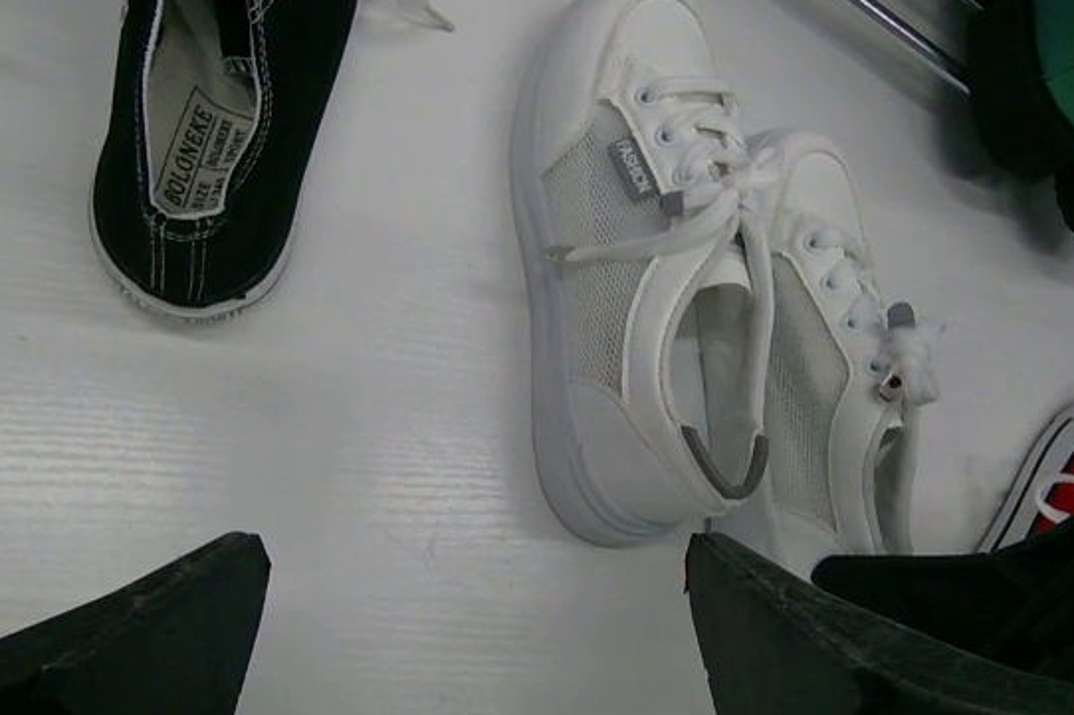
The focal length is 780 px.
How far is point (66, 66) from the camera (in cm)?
26.7
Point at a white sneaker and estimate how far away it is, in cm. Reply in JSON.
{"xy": [639, 179], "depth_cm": 28.4}
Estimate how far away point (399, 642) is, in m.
0.29
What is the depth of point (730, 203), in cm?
26.2
